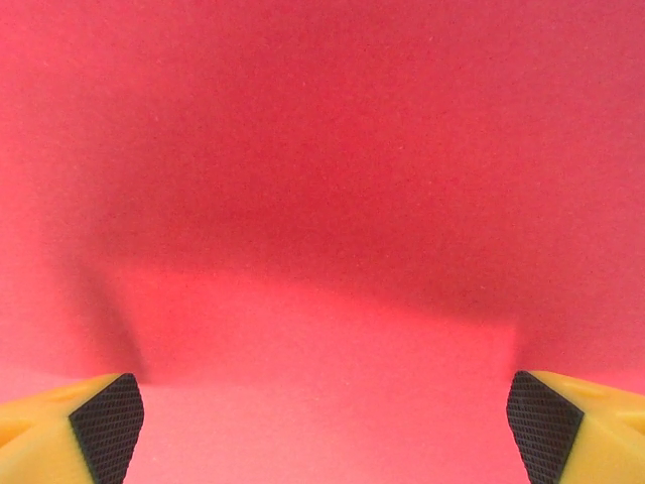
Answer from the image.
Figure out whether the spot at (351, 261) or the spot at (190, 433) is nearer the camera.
spot at (351, 261)

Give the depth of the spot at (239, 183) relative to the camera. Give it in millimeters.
76

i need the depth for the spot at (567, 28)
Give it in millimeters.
64

